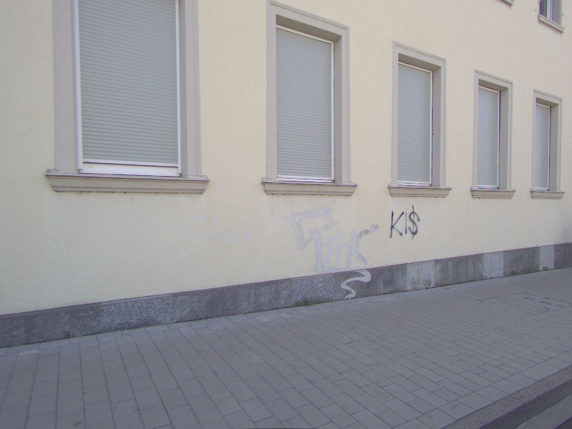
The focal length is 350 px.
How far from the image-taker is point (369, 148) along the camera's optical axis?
5698 mm

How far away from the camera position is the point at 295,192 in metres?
4.95

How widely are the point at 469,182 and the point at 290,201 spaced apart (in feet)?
14.3

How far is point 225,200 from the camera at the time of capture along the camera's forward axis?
4.44 meters

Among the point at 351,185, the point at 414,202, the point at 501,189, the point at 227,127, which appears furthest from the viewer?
the point at 501,189

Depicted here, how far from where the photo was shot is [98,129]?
150 inches

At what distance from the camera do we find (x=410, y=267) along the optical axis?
6.26 meters

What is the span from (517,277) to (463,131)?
3206mm

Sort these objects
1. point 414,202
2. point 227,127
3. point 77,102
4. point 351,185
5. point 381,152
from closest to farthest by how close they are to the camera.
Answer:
point 77,102
point 227,127
point 351,185
point 381,152
point 414,202

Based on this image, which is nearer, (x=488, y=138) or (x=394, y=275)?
(x=394, y=275)

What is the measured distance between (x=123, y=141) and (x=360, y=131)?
3.47 metres

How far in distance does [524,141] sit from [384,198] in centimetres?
489

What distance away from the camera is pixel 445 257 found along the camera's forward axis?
6845 millimetres

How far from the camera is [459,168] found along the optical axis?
7.02 meters

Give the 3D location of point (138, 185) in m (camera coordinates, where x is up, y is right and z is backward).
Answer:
(0.30, -1.61, -3.84)

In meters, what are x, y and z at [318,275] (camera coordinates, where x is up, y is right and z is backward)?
(-0.87, 0.48, -5.26)

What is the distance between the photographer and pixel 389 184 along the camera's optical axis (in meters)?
5.94

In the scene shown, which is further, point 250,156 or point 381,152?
point 381,152

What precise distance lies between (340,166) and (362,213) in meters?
0.84

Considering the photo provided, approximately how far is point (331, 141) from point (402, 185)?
164 centimetres

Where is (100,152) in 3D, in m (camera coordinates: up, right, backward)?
(0.65, -2.02, -3.84)

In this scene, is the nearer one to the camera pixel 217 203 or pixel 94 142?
pixel 94 142

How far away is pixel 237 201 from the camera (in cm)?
451
